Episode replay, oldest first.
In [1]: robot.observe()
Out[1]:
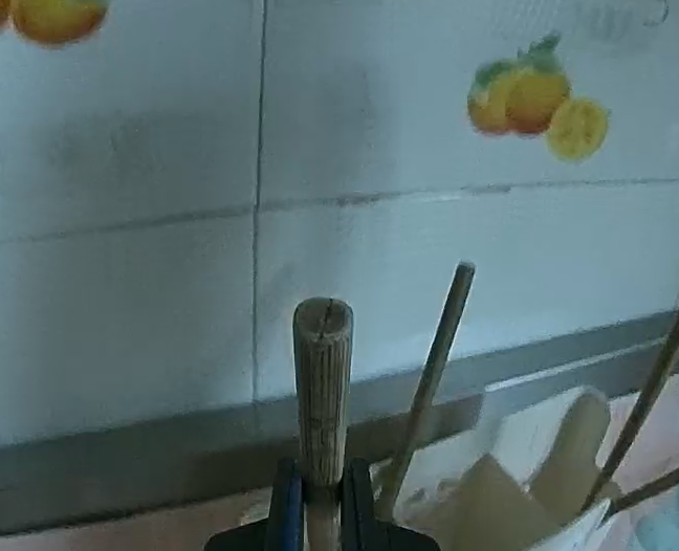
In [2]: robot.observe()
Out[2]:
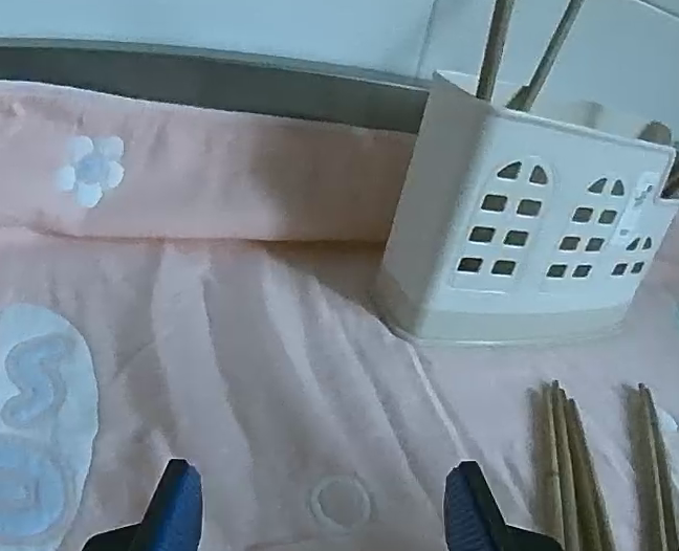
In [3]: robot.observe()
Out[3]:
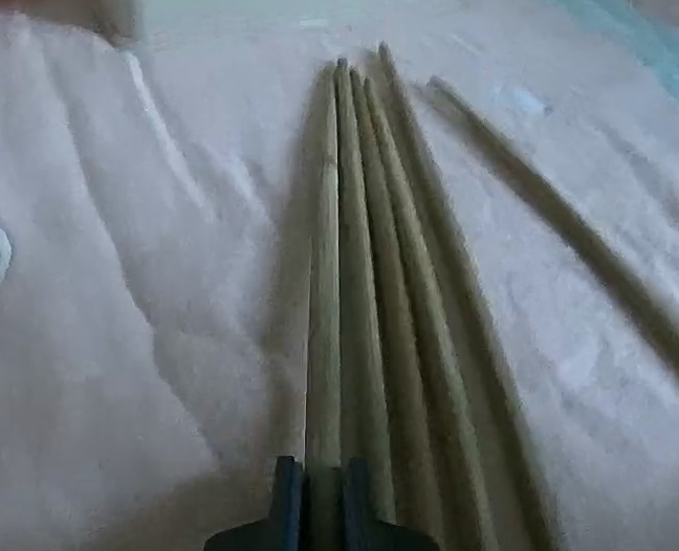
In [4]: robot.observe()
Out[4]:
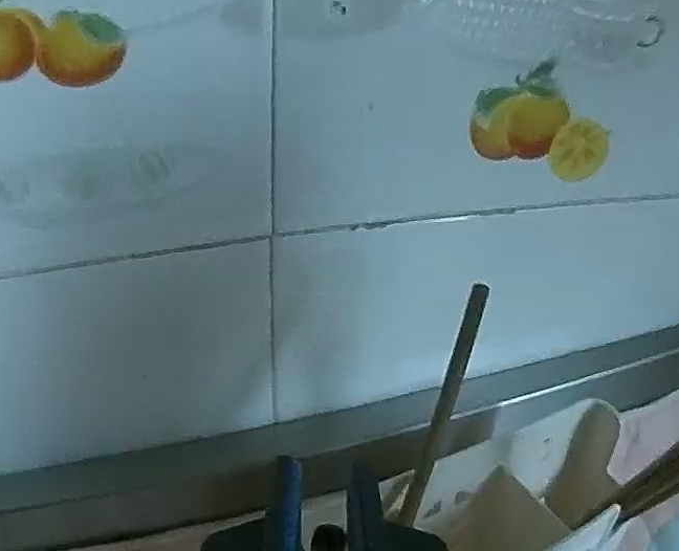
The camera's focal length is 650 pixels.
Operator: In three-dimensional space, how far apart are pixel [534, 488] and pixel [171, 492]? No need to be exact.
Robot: The distance is about 0.20 m.
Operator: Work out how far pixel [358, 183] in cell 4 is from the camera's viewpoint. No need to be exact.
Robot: It's 0.30 m away.
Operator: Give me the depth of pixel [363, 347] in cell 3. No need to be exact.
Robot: Roughly 0.16 m.
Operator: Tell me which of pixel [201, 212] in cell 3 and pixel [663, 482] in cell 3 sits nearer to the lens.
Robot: Pixel [663, 482] in cell 3 sits closer.
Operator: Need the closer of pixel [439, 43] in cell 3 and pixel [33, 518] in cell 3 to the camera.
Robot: Pixel [33, 518] in cell 3.
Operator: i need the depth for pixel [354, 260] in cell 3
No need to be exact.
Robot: 0.18 m or so.
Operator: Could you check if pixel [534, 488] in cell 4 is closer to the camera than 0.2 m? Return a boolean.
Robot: false
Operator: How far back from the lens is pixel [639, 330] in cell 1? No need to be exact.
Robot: The camera is 0.43 m from pixel [639, 330] in cell 1.
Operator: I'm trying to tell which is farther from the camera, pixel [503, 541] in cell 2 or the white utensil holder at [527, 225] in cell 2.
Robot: My answer is the white utensil holder at [527, 225] in cell 2.
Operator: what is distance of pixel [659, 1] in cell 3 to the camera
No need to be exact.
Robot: Maybe 0.43 m.
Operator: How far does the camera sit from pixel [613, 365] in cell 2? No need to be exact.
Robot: Maybe 0.40 m.
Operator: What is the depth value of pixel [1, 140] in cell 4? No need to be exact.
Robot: Maybe 0.23 m.
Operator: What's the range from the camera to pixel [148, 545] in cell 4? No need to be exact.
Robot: I'd estimate 0.30 m.
